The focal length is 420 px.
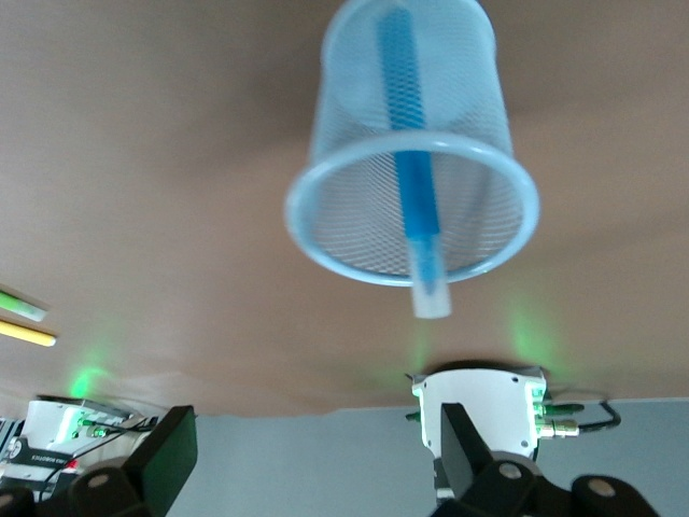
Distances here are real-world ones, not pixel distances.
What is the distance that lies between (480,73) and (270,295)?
1.078 feet

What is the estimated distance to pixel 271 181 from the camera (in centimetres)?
28.3

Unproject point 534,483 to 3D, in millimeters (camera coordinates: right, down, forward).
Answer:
(46, 55, 101)

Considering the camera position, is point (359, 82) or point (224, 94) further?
point (224, 94)

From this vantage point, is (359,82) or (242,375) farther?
(242,375)

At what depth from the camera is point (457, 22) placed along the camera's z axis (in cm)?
16.3

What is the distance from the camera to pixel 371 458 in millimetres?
839

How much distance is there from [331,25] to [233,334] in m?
0.433

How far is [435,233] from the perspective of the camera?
177 millimetres

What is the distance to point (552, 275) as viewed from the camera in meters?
0.352

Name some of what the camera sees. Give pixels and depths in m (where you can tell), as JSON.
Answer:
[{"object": "light blue mesh cup", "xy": [356, 129]}, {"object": "blue marker", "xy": [415, 183], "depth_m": 0.176}]

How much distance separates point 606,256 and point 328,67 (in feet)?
0.872

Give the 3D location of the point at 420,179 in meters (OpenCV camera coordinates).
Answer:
(0.031, -0.034, 0.175)

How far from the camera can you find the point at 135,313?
51.5cm

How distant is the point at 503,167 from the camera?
0.129 m

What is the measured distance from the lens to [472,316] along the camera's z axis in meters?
0.432

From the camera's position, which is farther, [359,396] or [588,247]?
[359,396]

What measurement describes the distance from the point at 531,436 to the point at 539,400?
2.87 inches
